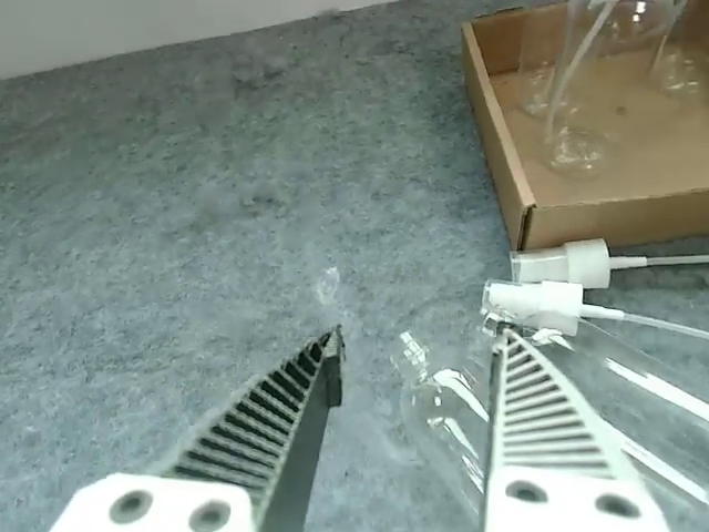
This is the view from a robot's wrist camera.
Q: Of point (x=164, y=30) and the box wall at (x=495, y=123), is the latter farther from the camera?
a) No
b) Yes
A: a
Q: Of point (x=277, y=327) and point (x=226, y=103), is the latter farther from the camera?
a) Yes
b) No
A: a
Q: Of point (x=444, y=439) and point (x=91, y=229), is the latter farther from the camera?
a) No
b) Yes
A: b
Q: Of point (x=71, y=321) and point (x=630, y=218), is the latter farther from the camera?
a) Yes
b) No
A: b
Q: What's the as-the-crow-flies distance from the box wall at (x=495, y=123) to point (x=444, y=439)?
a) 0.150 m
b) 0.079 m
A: a
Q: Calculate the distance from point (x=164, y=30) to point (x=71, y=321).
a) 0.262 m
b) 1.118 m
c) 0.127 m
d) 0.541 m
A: a
